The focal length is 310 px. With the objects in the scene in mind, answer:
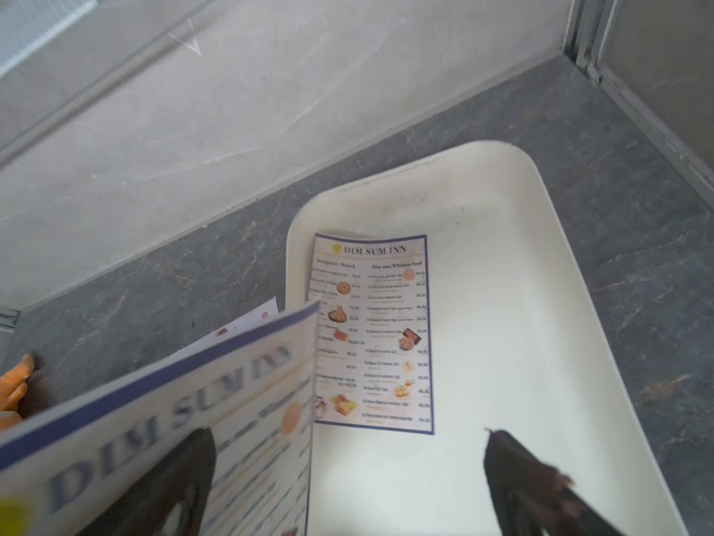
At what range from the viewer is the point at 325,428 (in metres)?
0.321

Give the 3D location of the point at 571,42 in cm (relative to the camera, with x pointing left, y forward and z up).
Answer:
(-28.5, 40.9, 27.8)

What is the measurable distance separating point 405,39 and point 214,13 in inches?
8.50

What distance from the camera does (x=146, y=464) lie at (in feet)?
0.231

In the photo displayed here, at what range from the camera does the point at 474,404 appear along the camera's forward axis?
284 millimetres

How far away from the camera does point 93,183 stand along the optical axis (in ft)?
1.473

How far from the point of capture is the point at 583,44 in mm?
405

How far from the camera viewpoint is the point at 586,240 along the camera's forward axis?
12.05 inches

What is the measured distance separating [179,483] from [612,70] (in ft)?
1.872

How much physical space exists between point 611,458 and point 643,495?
0.031 m

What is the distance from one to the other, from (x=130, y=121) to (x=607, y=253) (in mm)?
561

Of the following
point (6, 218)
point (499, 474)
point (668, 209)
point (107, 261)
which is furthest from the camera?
point (107, 261)

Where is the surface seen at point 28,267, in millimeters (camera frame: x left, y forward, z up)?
(607, 558, 0)

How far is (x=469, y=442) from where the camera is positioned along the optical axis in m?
0.274

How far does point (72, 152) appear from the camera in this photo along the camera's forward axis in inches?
16.03

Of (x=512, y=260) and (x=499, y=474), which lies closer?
(x=499, y=474)

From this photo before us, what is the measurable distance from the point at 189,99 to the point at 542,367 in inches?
18.89

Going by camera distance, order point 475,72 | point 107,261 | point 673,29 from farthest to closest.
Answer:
1. point 107,261
2. point 475,72
3. point 673,29

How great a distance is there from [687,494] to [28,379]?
0.889 meters

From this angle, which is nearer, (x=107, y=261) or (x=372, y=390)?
(x=372, y=390)

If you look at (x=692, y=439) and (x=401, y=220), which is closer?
(x=692, y=439)

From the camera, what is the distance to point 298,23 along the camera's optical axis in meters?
0.339

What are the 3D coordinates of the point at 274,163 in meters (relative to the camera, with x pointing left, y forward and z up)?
(0.131, 0.481, 0.153)
